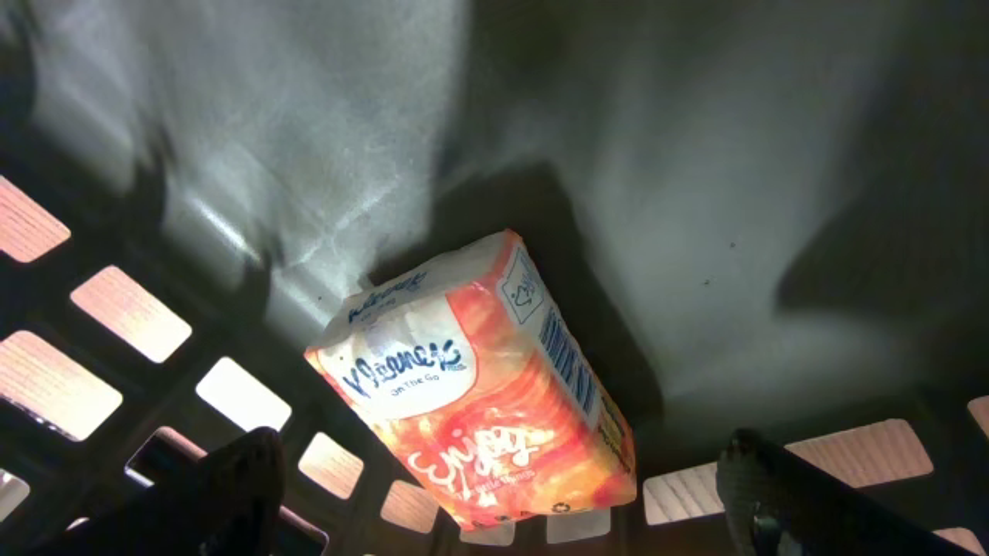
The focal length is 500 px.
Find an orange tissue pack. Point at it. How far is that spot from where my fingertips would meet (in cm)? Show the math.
Where the fingertips would meet: pixel (492, 455), depth ≈ 9.5 cm
Orange tissue pack: pixel (448, 355), depth ≈ 10.5 cm
Forward = object depth − fingertip depth = 10.5 − 9.5 = 1.0 cm
Right of the fingertips ≈ -0.9 cm
Down from the fingertips ≈ -1.7 cm
Straight-line distance = √(forward² + right² + down²) = √(1.0² + (-0.9)² + (-1.7)²) = 2.2 cm
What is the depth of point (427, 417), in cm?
11.6
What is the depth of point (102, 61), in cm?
11.3
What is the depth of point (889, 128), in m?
0.09
